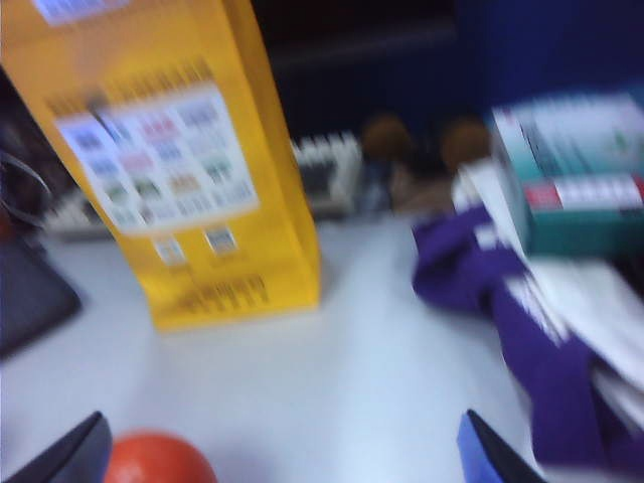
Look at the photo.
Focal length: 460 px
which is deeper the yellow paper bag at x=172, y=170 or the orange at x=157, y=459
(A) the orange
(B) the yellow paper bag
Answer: B
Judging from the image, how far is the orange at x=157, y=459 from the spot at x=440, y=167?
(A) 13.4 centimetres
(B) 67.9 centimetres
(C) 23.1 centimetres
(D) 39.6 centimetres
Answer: D
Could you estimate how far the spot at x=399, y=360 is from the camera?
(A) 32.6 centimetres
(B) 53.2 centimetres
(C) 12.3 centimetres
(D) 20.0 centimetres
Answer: A
